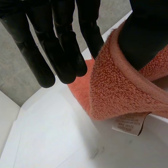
Input: Which has more distance from the camera: the spot at pixel (x=42, y=111) or the spot at pixel (x=62, y=105)?
Output: the spot at pixel (x=42, y=111)
Input: Tell me the depth offset from the spot at pixel (x=82, y=147) to the spot at pixel (x=0, y=50).
Output: about 0.408 m
Input: i need the depth for the spot at pixel (x=2, y=72)
Output: about 0.654 m
